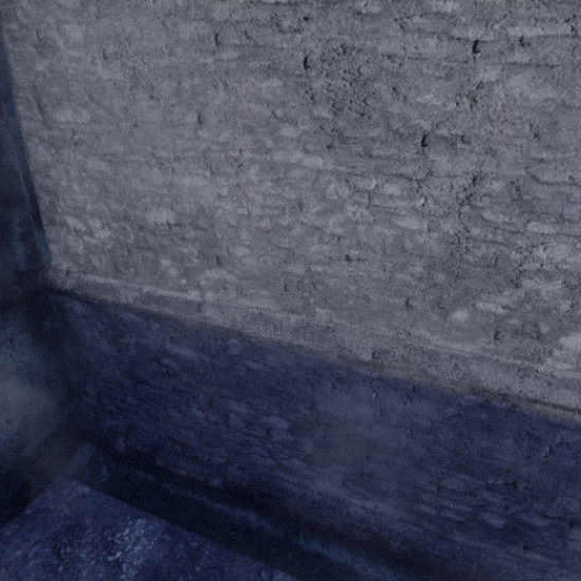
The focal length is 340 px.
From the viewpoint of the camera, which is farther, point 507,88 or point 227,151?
point 227,151

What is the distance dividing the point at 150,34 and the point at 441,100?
81.6 inches

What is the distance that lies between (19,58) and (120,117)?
1.06m

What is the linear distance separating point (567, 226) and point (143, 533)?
4716 mm

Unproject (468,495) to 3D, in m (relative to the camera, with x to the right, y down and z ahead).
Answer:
(1.53, 1.76, 2.98)

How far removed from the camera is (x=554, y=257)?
214cm

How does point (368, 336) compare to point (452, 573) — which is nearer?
point (368, 336)

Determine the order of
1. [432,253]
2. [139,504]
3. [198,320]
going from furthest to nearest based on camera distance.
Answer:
[139,504]
[198,320]
[432,253]

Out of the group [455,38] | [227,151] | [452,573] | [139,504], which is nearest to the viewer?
[455,38]

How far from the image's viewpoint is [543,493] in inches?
107

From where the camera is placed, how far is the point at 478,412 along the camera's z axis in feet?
8.41

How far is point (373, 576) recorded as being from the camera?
136 inches

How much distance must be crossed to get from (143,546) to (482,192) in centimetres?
451

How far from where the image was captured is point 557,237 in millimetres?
2089

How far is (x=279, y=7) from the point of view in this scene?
6.70ft

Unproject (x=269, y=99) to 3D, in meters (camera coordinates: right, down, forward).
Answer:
(-0.15, -1.33, 2.28)

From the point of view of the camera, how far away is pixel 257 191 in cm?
258

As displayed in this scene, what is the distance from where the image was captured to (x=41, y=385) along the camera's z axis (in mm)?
3819

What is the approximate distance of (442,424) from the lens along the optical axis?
2716 mm

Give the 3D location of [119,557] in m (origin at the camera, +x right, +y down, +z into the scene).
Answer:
(-1.73, 2.69, 3.47)

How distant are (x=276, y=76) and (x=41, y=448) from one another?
15.5ft

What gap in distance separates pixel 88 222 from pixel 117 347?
134 centimetres

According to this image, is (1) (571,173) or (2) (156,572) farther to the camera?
(2) (156,572)
